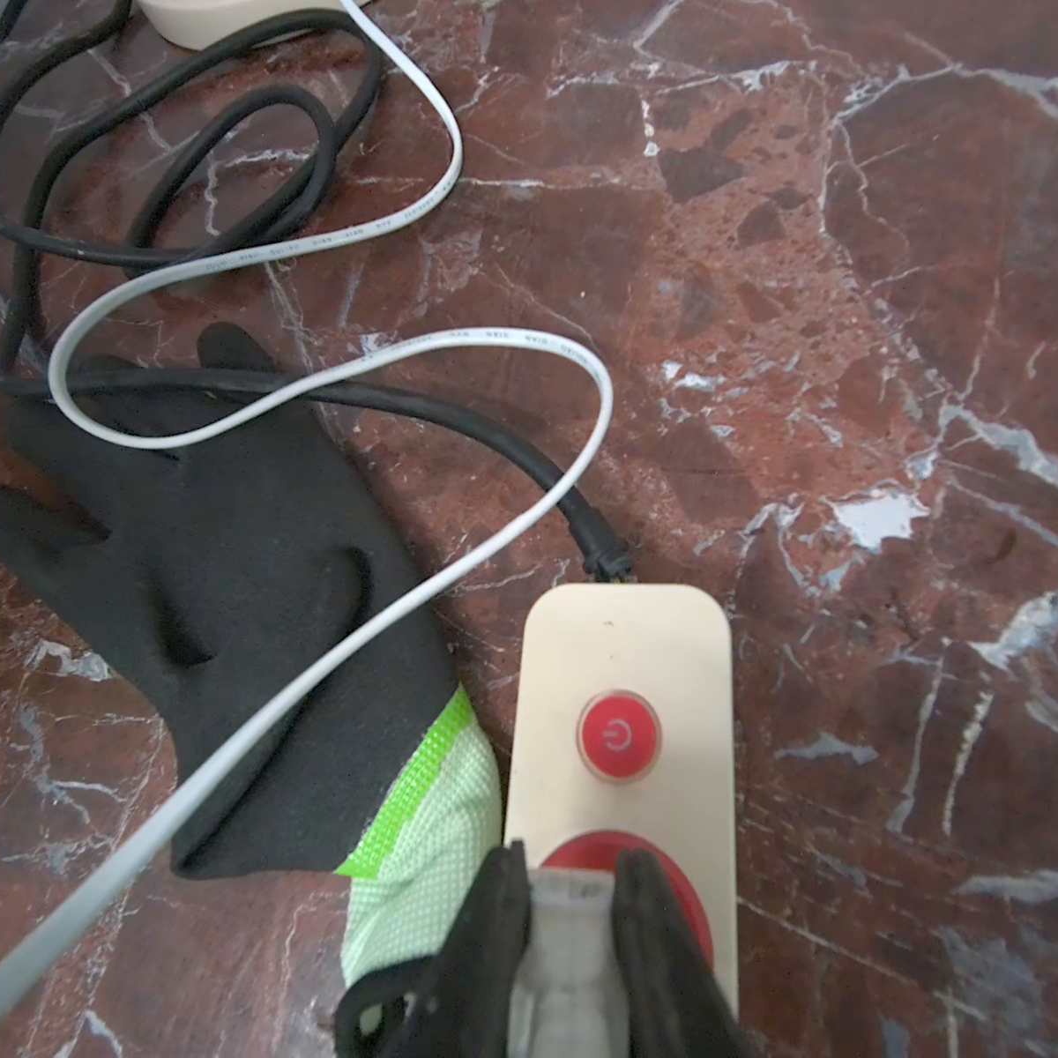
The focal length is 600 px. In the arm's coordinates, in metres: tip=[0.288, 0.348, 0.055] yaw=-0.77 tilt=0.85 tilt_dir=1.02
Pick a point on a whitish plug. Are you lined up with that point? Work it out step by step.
Whitish plug: at (564, 954)
Going straight down, the gripper lands at: (569, 872)
Offset right in the picture ≈ 0.004 m
Offset up in the picture ≈ -0.006 m
Picture right, in the arm's axes = (cos(yaw), sin(yaw)) = (cos(-0.77), sin(-0.77)) = (0.718, -0.696)
Picture up, in the arm's axes = (-sin(yaw), cos(yaw)) = (0.696, 0.718)
Move = offset right × picture right + offset up × picture up = 0.004 × (0.718, -0.696) + (-0.006) × (0.696, 0.718) = (-0.001, -0.007) m
Target = tip + move = (0.288, 0.348) + (-0.001, -0.007) = (0.287, 0.341) m
Length of the move = √((-0.001)² + (-0.007)²) = 0.007 m
Lined up (within 0.02 m)? 0.007 < 0.02, so yes
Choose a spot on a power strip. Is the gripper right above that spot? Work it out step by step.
Power strip: at (623, 642)
Going straight down, the gripper lands at: (569, 872)
Offset right in the picture ≈ 0.006 m
Offset up in the picture ≈ 0.040 m
Picture right, in the arm's axes = (cos(yaw), sin(yaw)) = (cos(-0.77), sin(-0.77)) = (0.718, -0.696)
Picture up, in the arm's axes = (-sin(yaw), cos(yaw)) = (0.696, 0.718)
Move = offset right × picture right + offset up × picture up = 0.006 × (0.718, -0.696) + 0.040 × (0.696, 0.718) = (0.032, 0.025) m
Target = tip + move = (0.288, 0.348) + (0.032, 0.025) = (0.320, 0.373) m
Length of the move = √(0.032² + 0.025²) = 0.041 m
Lined up (within 0.02 m)? 0.041 ≥ 0.02, so no
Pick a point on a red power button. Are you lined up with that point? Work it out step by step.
Red power button: at (618, 736)
Going straight down, the gripper lands at: (569, 872)
Offset right in the picture ≈ 0.005 m
Offset up in the picture ≈ 0.021 m
Picture right, in the arm's axes = (cos(yaw), sin(yaw)) = (cos(-0.77), sin(-0.77)) = (0.718, -0.696)
Picture up, in the arm's axes = (-sin(yaw), cos(yaw)) = (0.696, 0.718)
Move = offset right × picture right + offset up × picture up = 0.005 × (0.718, -0.696) + 0.021 × (0.696, 0.718) = (0.018, 0.012) m
Target = tip + move = (0.288, 0.348) + (0.018, 0.012) = (0.306, 0.360) m
Length of the move = √(0.018² + 0.012²) = 0.022 m
Lined up (within 0.02 m)? 0.022 ≥ 0.02, so no
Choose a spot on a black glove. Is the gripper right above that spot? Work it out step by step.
Black glove: at (216, 549)
Going straight down, the gripper lands at: (569, 872)
Offset right in the picture ≈ -0.122 m
Offset up in the picture ≈ 0.074 m
Picture right, in the arm's axes = (cos(yaw), sin(yaw)) = (cos(-0.77), sin(-0.77)) = (0.718, -0.696)
Picture up, in the arm's axes = (-sin(yaw), cos(yaw)) = (0.696, 0.718)
Move = offset right × picture right + offset up × picture up = -0.122 × (0.718, -0.696) + 0.074 × (0.696, 0.718) = (-0.036, 0.138) m
Target = tip + move = (0.288, 0.348) + (-0.036, 0.138) = (0.252, 0.486) m
Length of the move = √((-0.036)² + 0.138²) = 0.143 m
Lined up (within 0.02 m)? 0.143 ≥ 0.02, so no
